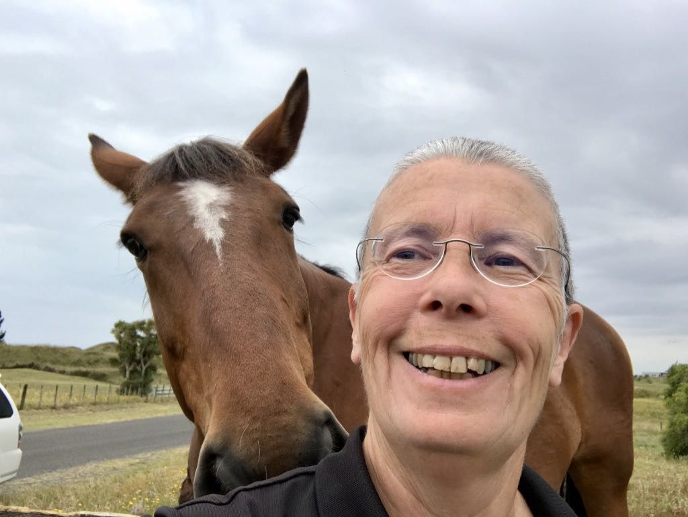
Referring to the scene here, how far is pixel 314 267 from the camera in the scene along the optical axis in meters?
4.61

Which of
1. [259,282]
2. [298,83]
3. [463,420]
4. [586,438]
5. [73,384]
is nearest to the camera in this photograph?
[463,420]

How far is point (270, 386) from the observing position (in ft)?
7.98

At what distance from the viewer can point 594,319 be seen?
559 cm

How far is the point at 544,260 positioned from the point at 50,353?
7715 cm

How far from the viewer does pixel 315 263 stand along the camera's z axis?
16.4ft

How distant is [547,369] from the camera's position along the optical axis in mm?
1613

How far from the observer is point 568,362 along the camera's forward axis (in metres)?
4.93

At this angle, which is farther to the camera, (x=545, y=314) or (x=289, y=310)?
(x=289, y=310)

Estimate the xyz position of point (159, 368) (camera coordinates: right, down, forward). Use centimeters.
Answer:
(-2130, 1265, 6819)

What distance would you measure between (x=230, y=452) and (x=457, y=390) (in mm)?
1209

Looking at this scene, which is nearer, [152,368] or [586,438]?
[586,438]

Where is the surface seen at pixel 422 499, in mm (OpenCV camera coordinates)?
(209, 644, 1576)

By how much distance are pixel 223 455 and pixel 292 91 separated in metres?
2.69

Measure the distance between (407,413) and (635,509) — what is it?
26.0 feet

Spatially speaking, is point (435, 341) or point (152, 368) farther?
point (152, 368)

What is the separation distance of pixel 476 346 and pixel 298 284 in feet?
6.48

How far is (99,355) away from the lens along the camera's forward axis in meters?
76.1

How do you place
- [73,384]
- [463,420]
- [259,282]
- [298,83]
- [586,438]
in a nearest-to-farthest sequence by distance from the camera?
[463,420] < [259,282] < [298,83] < [586,438] < [73,384]

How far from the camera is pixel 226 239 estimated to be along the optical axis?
3.01 metres

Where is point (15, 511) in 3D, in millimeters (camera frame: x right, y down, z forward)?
(-1385, 1064, 2486)

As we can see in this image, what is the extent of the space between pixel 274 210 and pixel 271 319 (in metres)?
0.83

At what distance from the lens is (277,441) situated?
2.27 m
